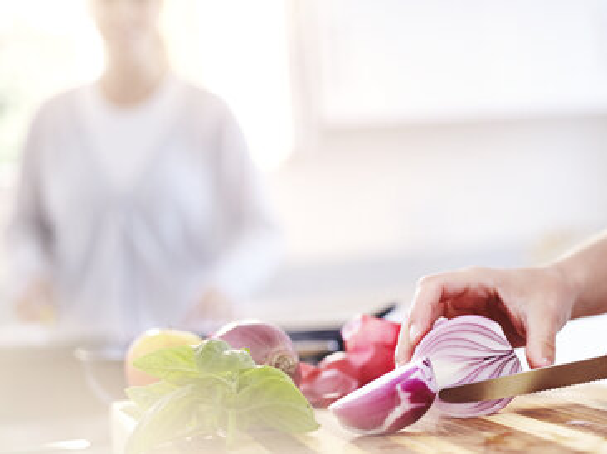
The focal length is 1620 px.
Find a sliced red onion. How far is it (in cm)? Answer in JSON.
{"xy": [388, 400], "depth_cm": 115.1}
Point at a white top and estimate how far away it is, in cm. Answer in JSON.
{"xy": [138, 209], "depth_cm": 270.7}
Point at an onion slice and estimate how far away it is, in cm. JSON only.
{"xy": [468, 360], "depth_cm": 123.2}
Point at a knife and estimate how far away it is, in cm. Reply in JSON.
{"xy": [546, 376], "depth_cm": 117.3}
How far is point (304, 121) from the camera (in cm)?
367.8
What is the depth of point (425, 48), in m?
3.724
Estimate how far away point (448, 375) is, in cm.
123.2
